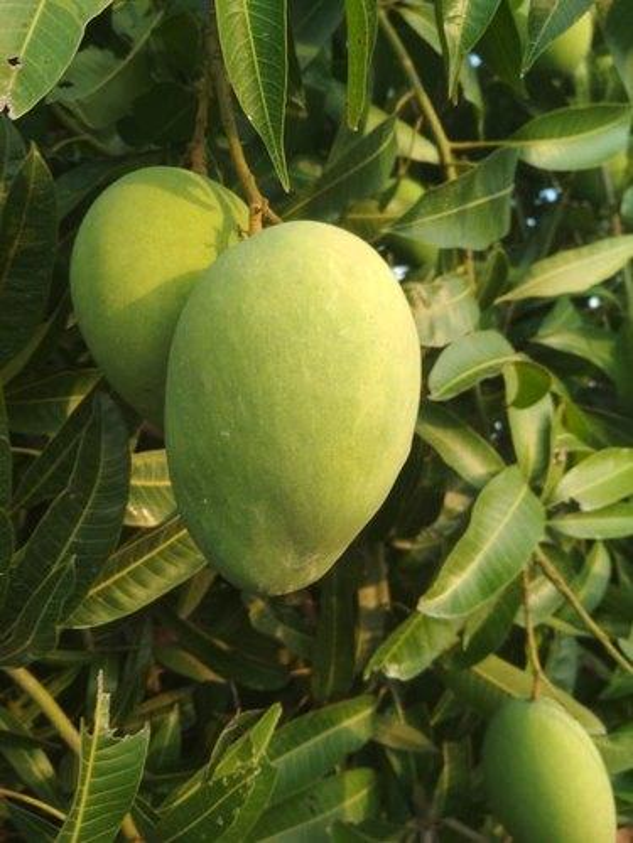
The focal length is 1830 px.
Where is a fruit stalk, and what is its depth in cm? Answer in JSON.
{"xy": [233, 137], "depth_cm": 65.2}
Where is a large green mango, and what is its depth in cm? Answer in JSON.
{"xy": [291, 403], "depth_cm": 56.4}
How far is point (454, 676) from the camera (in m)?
0.842
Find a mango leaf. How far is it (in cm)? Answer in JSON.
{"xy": [512, 687], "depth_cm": 84.0}
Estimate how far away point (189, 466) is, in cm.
57.8
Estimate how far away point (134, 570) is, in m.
0.740
